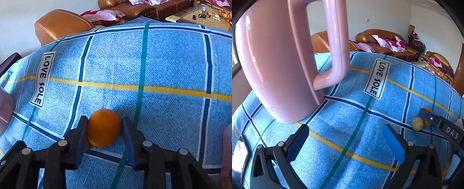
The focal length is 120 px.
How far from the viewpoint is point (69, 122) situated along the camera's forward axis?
148 mm

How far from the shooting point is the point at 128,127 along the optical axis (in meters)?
0.10

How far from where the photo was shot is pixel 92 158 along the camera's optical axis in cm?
11.8

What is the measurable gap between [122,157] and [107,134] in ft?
0.10

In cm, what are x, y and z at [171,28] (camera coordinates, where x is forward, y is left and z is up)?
(12.5, -7.1, 8.0)

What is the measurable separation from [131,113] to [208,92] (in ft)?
0.30

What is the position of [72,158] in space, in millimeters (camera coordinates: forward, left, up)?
(64, 25, -39)

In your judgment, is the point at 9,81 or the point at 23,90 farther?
the point at 9,81

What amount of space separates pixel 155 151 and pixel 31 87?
22.1cm

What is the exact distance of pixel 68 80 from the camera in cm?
16.1

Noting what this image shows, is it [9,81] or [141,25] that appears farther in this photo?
[9,81]

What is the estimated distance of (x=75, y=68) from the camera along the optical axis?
0.526 feet

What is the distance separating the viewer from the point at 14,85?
0.781 feet

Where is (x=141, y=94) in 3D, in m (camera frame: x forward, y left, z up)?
(0.130, -0.027, 0.000)

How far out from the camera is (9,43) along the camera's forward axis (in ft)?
4.21

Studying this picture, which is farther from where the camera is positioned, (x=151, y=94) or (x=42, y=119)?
(x=42, y=119)

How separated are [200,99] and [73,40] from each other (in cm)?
19.5

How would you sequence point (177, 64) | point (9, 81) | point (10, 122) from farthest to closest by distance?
point (9, 81), point (10, 122), point (177, 64)

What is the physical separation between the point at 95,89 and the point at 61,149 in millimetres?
90

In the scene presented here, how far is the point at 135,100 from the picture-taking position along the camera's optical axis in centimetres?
13.1

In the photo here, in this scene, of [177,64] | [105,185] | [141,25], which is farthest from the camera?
[141,25]

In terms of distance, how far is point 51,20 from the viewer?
2.425 feet

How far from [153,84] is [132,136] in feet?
0.21
